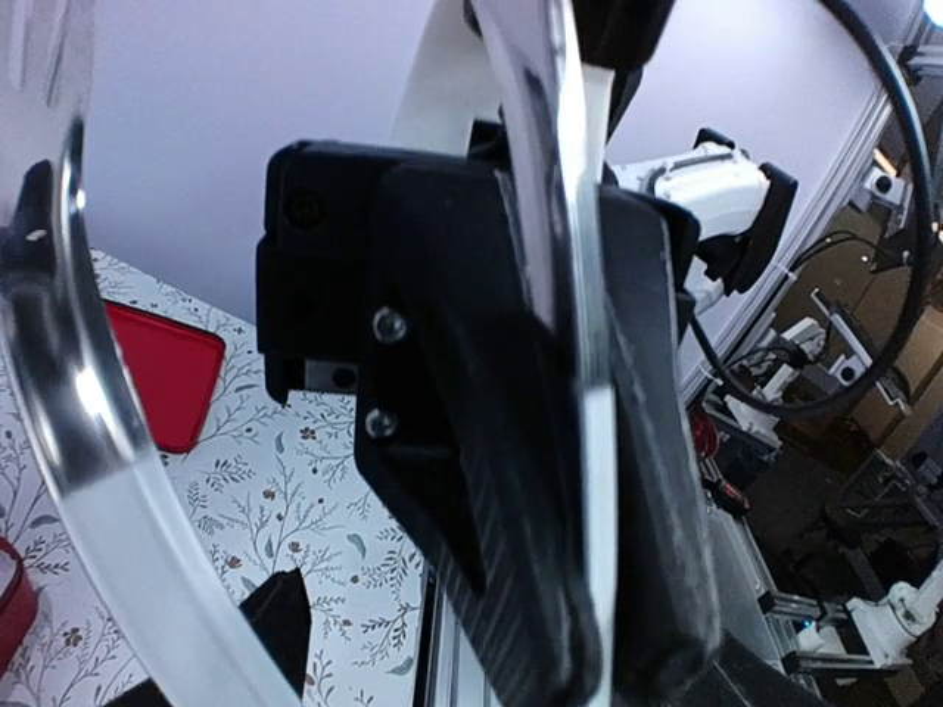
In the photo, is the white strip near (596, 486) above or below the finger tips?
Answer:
Above.
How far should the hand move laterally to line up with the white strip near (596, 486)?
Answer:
Right: 0.5 in.
